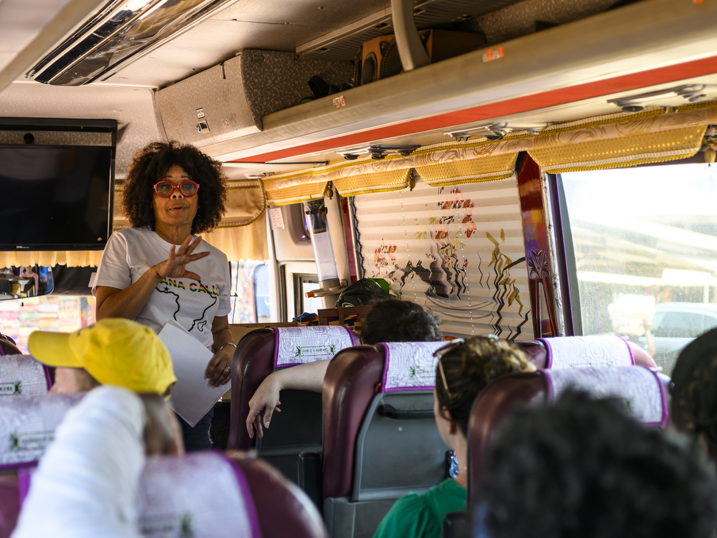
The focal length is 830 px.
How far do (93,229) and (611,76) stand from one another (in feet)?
15.5

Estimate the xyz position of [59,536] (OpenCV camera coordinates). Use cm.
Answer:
(-33, 30, 92)

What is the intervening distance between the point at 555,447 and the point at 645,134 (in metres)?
3.32

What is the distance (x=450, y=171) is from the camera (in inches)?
209

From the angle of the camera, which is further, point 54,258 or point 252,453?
point 54,258

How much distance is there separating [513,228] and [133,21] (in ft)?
8.83

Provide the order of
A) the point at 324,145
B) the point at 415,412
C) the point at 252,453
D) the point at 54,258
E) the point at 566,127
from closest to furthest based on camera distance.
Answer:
the point at 252,453 < the point at 415,412 < the point at 566,127 < the point at 324,145 < the point at 54,258

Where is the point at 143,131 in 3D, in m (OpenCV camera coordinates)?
(-1.77, -1.14, 6.83)

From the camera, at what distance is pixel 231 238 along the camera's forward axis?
838cm

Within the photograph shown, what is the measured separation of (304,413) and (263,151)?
2.38m

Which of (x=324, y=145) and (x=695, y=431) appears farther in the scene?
(x=324, y=145)

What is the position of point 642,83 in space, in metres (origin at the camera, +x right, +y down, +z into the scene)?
(1.01, -0.66, 2.96)

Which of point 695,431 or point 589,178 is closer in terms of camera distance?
point 695,431

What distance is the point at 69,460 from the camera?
3.33 ft

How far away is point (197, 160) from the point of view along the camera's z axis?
3.94 m

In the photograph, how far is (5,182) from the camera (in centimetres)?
622

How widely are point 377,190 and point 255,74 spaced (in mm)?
1704

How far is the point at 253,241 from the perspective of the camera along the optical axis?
8.47 metres

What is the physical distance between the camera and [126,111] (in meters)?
6.28

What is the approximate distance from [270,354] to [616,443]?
2602 mm

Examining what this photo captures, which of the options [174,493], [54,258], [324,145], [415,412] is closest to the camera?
[174,493]

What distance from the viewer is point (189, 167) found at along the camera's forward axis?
12.8 ft

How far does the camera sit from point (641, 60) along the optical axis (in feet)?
8.40
